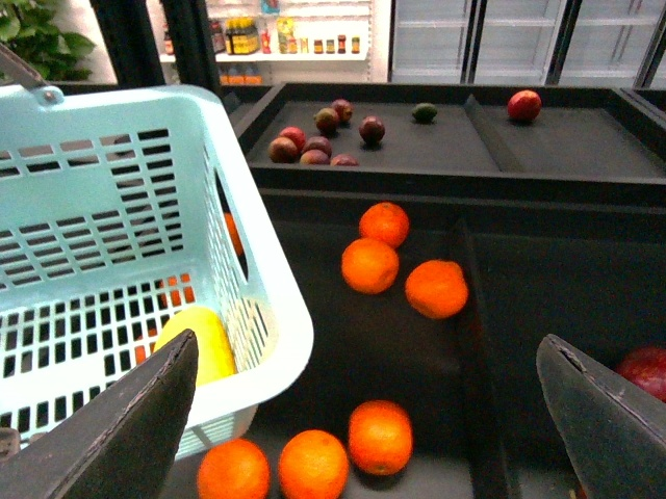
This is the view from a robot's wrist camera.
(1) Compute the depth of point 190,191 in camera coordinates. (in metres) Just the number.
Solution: 0.403
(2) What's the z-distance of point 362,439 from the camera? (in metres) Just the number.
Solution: 0.432
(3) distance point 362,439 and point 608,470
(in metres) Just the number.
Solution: 0.386
